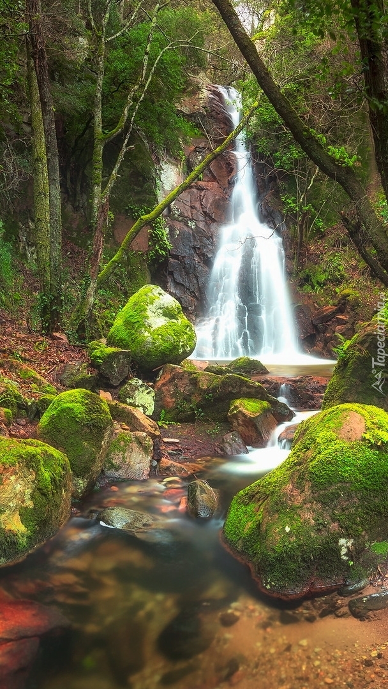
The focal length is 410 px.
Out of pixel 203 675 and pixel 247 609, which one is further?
pixel 247 609

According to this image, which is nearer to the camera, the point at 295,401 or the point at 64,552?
the point at 64,552

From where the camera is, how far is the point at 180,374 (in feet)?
24.6

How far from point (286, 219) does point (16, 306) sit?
1304 cm

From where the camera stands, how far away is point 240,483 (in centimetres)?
553

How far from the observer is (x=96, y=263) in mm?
8898

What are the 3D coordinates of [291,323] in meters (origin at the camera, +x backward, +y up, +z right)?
(-15.87, 0.79, 3.75)

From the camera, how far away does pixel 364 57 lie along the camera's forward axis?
269 cm

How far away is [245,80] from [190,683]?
47.4 ft

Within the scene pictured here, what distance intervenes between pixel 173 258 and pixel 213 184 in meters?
5.06

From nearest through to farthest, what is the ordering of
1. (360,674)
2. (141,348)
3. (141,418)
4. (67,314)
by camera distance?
(360,674) < (141,418) < (141,348) < (67,314)

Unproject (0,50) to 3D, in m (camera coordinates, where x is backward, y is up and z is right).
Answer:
(-7.51, 5.34, -3.51)

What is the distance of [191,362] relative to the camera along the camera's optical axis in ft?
30.4

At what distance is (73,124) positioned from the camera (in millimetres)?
12492

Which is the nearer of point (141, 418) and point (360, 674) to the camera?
point (360, 674)

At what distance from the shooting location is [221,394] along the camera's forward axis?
284 inches

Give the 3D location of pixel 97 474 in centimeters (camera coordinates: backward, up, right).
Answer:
(-506, -159, -118)

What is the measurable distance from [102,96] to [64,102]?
1.38 meters

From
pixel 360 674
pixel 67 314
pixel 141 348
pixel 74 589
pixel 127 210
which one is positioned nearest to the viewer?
pixel 360 674

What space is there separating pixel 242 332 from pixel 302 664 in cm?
1307

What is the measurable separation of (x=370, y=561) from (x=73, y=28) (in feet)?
43.3

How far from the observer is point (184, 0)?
12469mm

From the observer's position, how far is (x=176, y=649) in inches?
110
